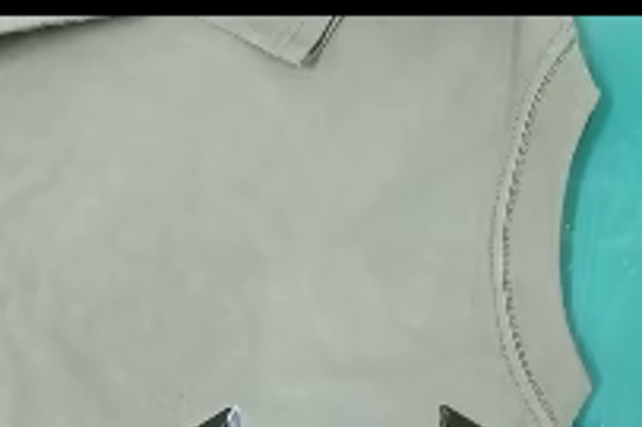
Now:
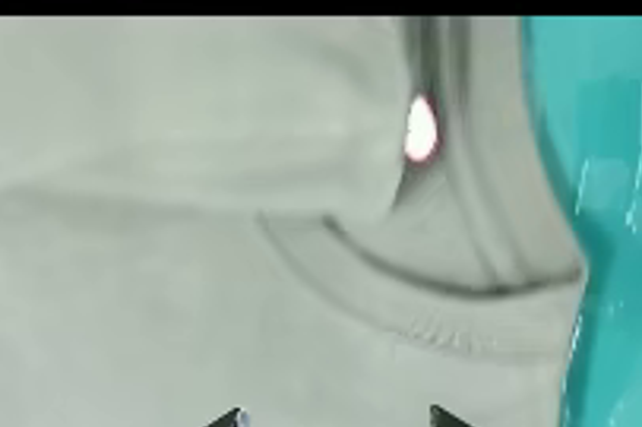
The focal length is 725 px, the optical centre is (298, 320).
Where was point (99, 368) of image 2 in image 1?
[313, 384]
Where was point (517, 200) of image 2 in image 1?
out of view
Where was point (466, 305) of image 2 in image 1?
out of view
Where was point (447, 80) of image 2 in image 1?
out of view
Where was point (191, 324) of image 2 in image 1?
[429, 369]
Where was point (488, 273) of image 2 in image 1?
out of view
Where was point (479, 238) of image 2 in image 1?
out of view
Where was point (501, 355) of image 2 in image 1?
out of view
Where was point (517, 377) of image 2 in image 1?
out of view
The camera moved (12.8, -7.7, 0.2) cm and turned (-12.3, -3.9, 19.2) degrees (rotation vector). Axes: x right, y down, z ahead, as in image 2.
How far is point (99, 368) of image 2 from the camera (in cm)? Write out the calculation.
Same point in image 1: (313, 384)
Lens distortion: small
Corrected for the turn = (313, 384) rotated by (12.3, 3.9, -19.2) degrees = (356, 214)
Disparity in x = 356 - 99 = 257 px
Pixels from centre = 356 - 298 = 58 px
Depth = (focal length * move right - pixels from centre * move ahead) / disparity = (725 * 12.8 - 58 * 0.2) / 257 = (9280 - 11.6) / 257 = 9268.4 / 257 = 36.1 cm
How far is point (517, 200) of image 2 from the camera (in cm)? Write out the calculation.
Same point in image 1: out of view, so can't triangulate
Depth by eye ≈ 28.1 cm
